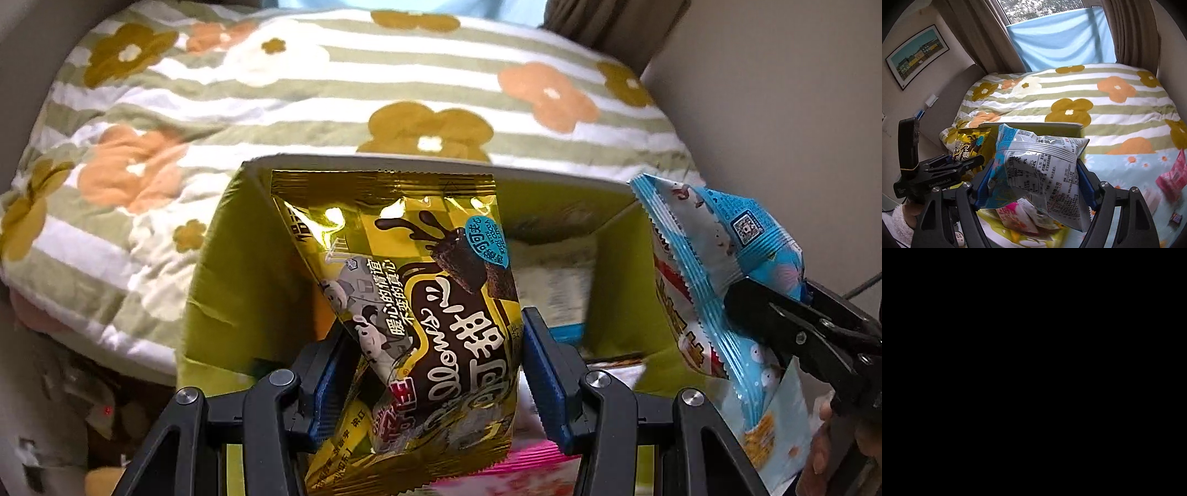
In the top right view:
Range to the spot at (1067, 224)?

The camera is 77 millimeters from the spot at (1067, 224).

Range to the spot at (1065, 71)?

The camera is 903 millimeters from the spot at (1065, 71).

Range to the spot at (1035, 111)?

The camera is 763 millimeters from the spot at (1035, 111).

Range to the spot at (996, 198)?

The camera is 87 millimeters from the spot at (996, 198).

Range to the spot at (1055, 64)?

The camera is 1212 millimeters from the spot at (1055, 64).

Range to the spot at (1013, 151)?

The camera is 89 millimeters from the spot at (1013, 151).

